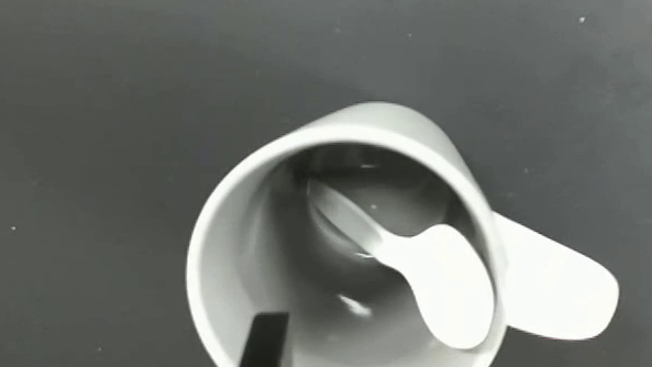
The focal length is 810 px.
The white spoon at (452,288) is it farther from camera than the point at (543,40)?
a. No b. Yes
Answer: a. No
